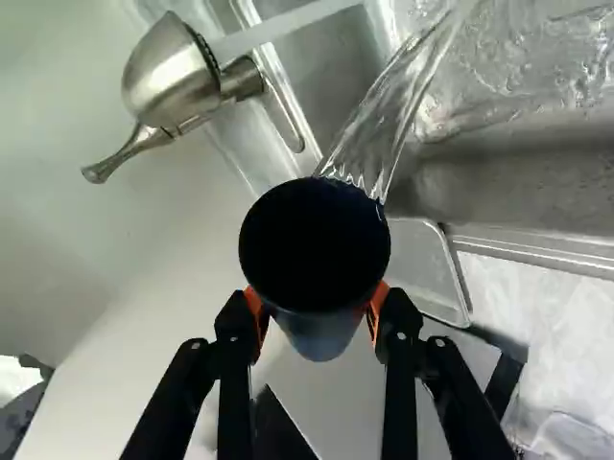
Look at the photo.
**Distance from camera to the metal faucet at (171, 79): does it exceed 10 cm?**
yep

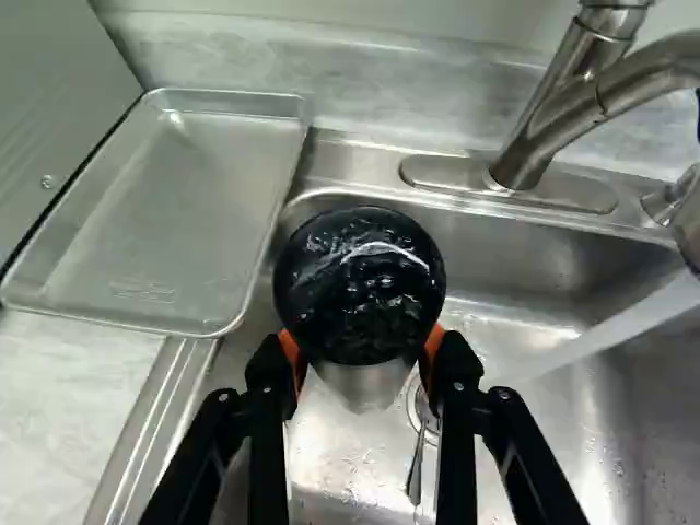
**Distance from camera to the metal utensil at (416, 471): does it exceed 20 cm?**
yep

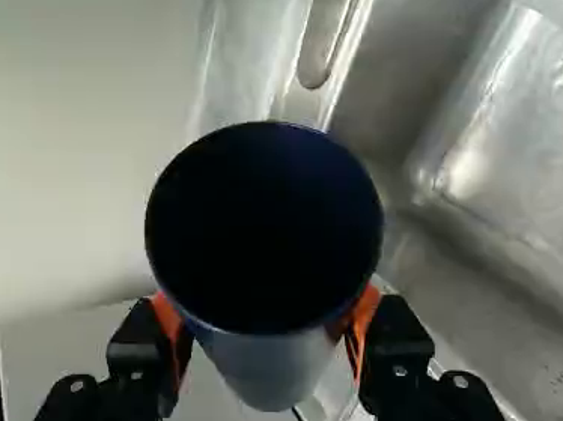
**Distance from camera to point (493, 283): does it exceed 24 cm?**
yep

